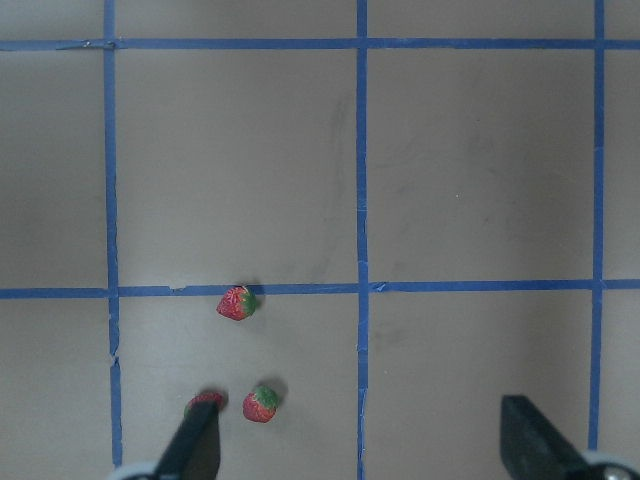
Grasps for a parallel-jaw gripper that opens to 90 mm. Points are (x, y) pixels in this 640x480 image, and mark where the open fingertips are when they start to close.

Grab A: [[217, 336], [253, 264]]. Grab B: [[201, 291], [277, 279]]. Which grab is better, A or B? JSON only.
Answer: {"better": "A", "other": "slips"}

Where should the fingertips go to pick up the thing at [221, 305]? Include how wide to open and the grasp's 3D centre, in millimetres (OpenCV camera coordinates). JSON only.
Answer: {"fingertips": [[218, 284], [261, 319]], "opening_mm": 54, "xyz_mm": [-79, 59, 450]}

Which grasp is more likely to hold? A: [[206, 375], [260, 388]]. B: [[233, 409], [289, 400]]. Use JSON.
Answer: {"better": "B", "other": "finger_hits_object"}

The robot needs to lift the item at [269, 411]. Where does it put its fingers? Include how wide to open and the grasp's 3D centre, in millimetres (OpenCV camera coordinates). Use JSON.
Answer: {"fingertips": [[234, 394], [287, 406]], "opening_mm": 53, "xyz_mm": [-59, 156, 455]}

